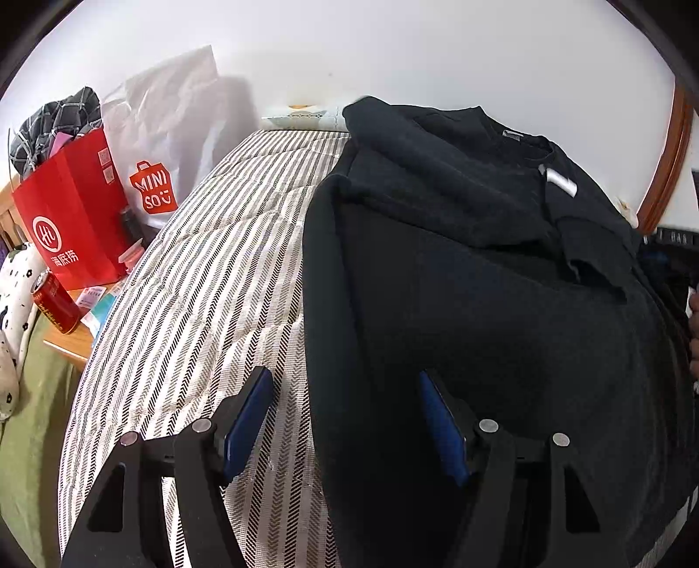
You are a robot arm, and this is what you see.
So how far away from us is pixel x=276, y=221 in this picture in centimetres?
19.5 cm
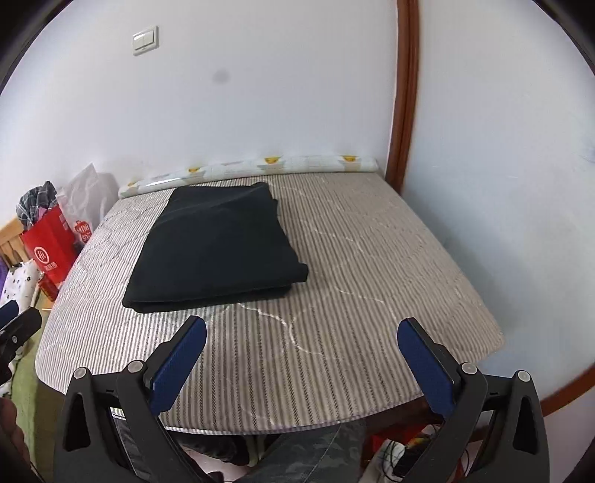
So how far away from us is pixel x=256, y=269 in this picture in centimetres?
30.5 cm
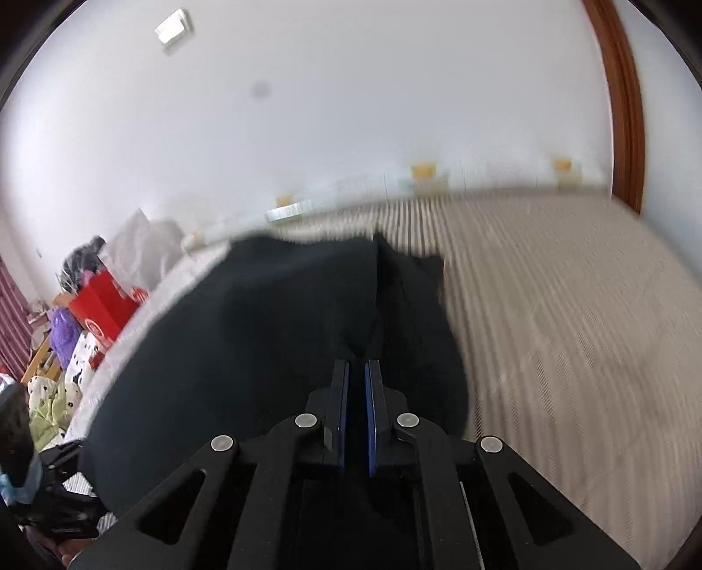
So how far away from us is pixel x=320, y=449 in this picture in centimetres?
7.0 cm
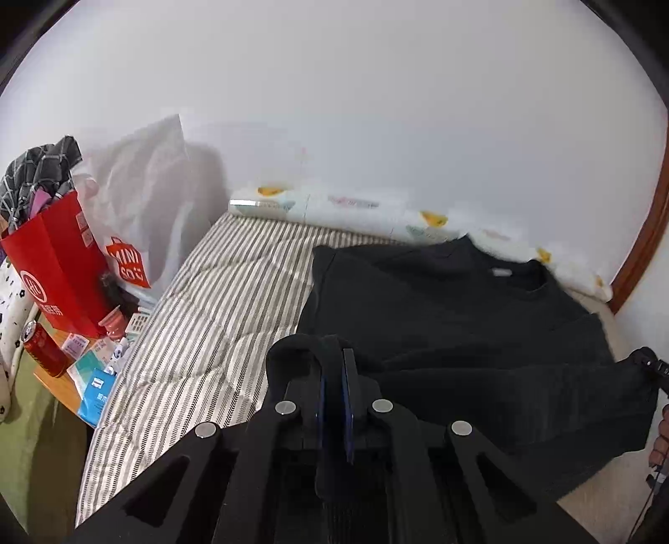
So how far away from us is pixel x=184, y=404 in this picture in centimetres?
16.6 cm
